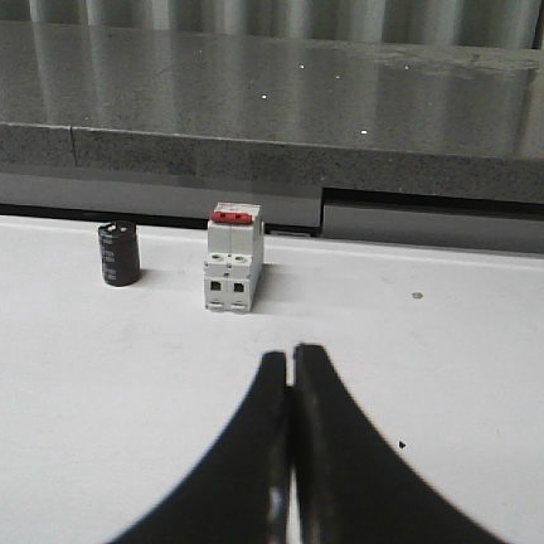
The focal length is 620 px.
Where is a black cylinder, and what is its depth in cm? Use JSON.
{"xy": [119, 234], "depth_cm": 48.2}
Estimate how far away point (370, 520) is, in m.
0.064
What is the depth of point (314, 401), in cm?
9.2
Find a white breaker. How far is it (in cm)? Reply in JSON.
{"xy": [233, 266], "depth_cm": 46.0}
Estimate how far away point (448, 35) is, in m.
1.033
